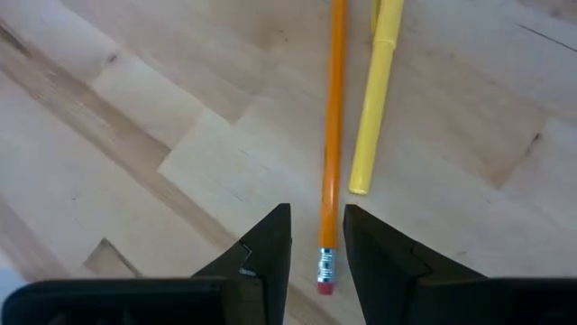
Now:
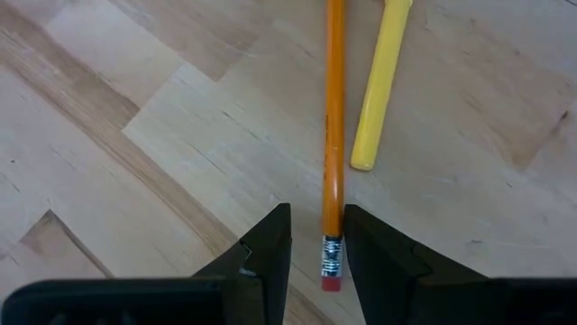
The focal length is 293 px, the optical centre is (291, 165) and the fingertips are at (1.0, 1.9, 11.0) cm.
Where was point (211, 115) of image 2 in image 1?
[230, 152]
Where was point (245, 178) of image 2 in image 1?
[260, 204]
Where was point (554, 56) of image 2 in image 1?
[526, 83]
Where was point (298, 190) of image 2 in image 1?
[304, 213]
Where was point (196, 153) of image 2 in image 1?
[219, 186]
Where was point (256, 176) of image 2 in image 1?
[269, 202]
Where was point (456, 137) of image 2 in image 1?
[441, 161]
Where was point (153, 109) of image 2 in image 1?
[182, 150]
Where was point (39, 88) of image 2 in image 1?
[89, 137]
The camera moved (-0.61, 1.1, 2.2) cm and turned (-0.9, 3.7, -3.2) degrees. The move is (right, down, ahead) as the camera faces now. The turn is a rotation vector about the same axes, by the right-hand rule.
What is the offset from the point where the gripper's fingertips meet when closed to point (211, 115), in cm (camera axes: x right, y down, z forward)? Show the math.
Same point in image 1: (230, 152)
Lens distortion: small
Corrected for the turn = (230, 152) rotated by (0.9, -3.7, 3.2) degrees = (211, 143)
Shift in y = 143 - 115 = 28 px
Pixels from centre = 143 - 165 = -22 px
Depth = (focal length * move down - pixels from centre * move ahead) / shift = (293 * 1.1 - (-22) * 2.2) / 28 = (322.3 - (-48.4)) / 28 = 370.7 / 28 = 13.2 cm
Right of the camera = (x - centre x) * depth / focal length = (211 - 291) * 13.2 / 293 = -3.6 cm
Down from the camera = (y - centre y) * depth / focal length = (115 - 165) * 13.2 / 293 = -2.3 cm
Offset = (right, down, depth) - fingertips = (-3.6, -2.3, 13.2) - (1.0, 1.9, 11.0) = (-4.6, -4.2, 2.2) cm
Between the fingers? no
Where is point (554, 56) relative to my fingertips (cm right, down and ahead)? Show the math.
Same point in image 1: (526, 83)
Lens distortion: small
Corrected for the turn = (526, 83) rotated by (0.9, -3.7, 3.2) degrees = (501, 94)
Shift in x = 501 - 554 = -53 px
Pixels from centre = 501 - 291 = 210 px
Depth = (focal length * move right - pixels from centre * move ahead) / shift = (293 * (-0.61) - 210 * 2.2) / (-53) = (-178.73 - 462) / (-53) = -640.73 / (-53) = 12.1 cm
Right of the camera ~ 11.1 cm
Down from the camera ~ -4.5 cm
Offset = (right, down, depth) - fingertips = (11.1, -4.5, 12.1) - (1.0, 1.9, 11.0) = (10.1, -6.4, 1.1) cm
Between the fingers? no
